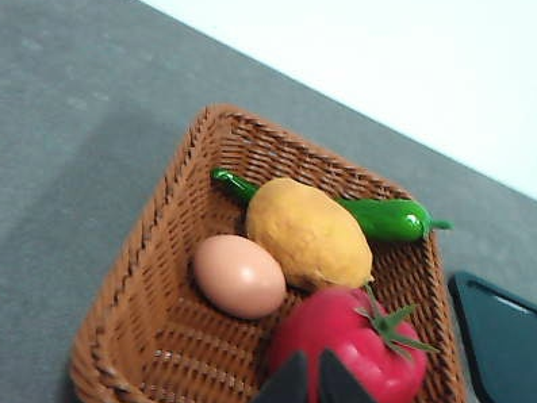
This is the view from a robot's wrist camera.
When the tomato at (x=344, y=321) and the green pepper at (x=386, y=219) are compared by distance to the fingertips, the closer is the tomato.
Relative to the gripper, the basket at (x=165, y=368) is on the left.
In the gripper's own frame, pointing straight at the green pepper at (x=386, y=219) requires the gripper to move down.
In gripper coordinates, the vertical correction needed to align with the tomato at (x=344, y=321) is 8.2 centimeters down.
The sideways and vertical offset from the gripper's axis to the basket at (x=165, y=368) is 7.8 centimeters to the left and 11.4 centimeters down.
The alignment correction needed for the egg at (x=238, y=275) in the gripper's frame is 4.3 centimeters to the left and 8.0 centimeters down.
